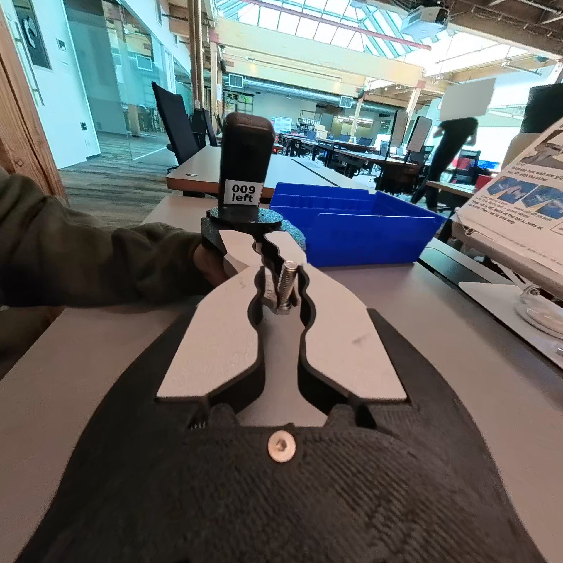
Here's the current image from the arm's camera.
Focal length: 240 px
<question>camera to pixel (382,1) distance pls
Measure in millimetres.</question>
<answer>3739 mm</answer>
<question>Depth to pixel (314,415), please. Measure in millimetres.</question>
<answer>203 mm</answer>
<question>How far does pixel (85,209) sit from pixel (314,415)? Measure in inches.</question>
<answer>118.8 in</answer>
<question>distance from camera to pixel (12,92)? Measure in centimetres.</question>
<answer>55.4 cm</answer>
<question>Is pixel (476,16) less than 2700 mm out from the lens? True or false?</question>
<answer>false</answer>
